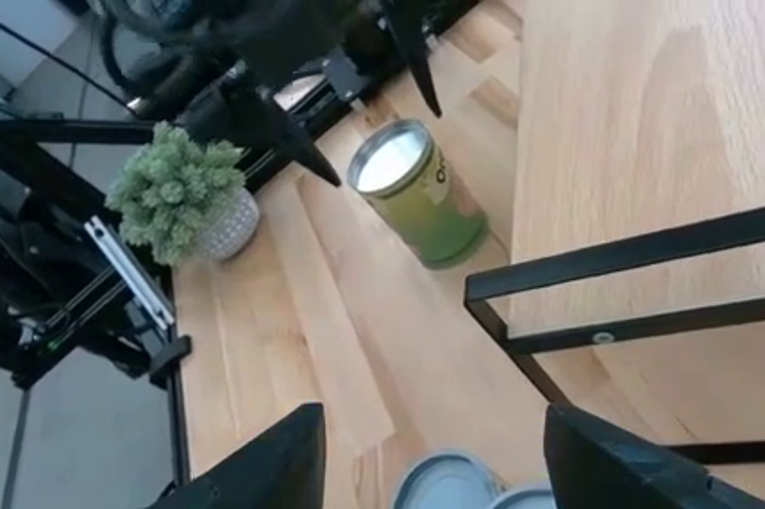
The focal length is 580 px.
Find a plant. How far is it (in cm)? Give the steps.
Pixel: (176, 186)
Opposite edges: (129, 160), (216, 217)
Size in the image = sqrt((216 - 129)**2 + (217 - 160)**2) = 104 px
True size ~ 10.2 cm
Distance = focal length * true size / size in the image = 580 * 10.2 / 104 = 56.9 cm
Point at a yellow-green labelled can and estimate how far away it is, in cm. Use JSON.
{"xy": [399, 175], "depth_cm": 39.2}
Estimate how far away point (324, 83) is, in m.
0.701
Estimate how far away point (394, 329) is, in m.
0.463
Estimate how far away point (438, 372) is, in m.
0.418
